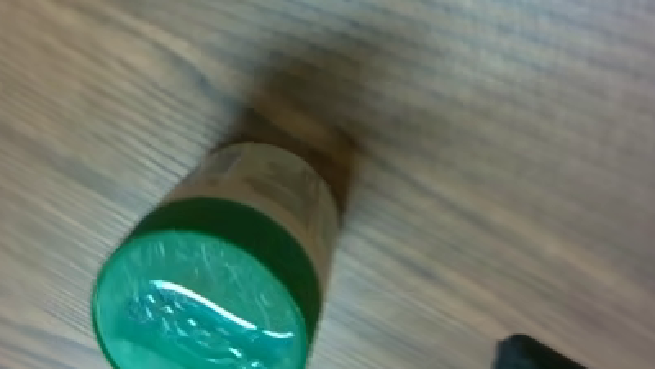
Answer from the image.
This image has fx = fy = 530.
Depth of the point at (x=503, y=168) from the viewer?
209 mm
Check if the point at (x=554, y=146) is closer to camera than the point at (x=9, y=241).
yep
Under 300 mm from the camera, the point at (x=223, y=189)?
yep
camera to the point at (x=354, y=225) distance pls
224 mm
Is the gap between the camera and the point at (x=608, y=327) smaller than 90 mm?
nope
what is distance of the point at (x=144, y=194) to the camera
230 mm
What is the true 3D distance from the point at (x=554, y=146) to the point at (x=354, y=225)?
79 mm
